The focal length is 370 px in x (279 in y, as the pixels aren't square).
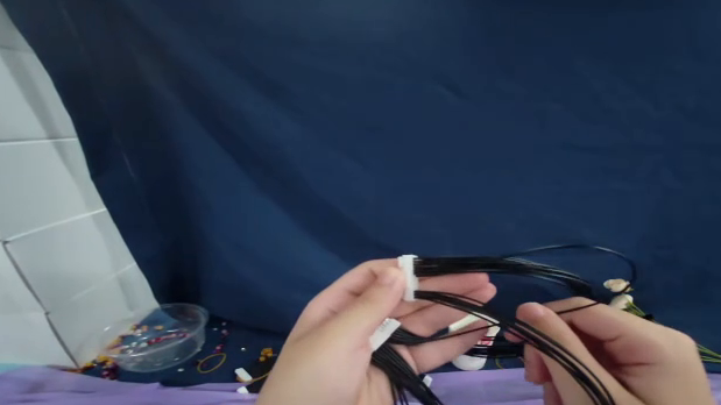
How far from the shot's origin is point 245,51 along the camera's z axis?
0.471 meters

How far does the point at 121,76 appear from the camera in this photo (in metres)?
0.501

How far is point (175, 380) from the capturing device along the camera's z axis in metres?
0.476

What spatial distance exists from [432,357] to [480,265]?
0.069 m

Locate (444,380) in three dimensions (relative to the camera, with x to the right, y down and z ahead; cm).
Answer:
(10.5, 29.7, 41.8)

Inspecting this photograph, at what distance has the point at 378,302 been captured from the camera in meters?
0.172

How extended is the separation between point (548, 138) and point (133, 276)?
69.9 centimetres

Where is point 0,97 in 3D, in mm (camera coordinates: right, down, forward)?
(-387, -146, 464)

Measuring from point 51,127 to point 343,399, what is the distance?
580 millimetres

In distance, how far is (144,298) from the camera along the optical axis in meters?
0.664

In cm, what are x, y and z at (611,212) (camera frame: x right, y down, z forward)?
(34.4, 1.8, 47.0)

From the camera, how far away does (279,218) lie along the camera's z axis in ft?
1.772

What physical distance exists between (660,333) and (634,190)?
41.0cm

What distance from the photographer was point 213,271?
1.897 feet

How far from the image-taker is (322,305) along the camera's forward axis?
0.188 metres

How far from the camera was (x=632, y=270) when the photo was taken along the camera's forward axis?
1.600 feet
